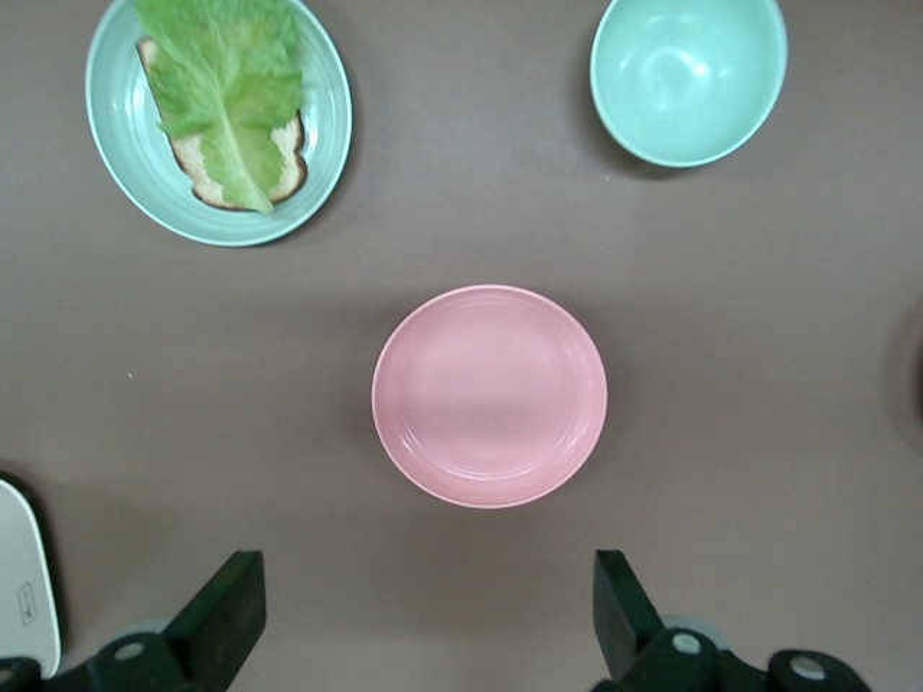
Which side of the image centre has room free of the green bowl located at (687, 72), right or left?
left
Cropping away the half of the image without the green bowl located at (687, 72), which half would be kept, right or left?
right
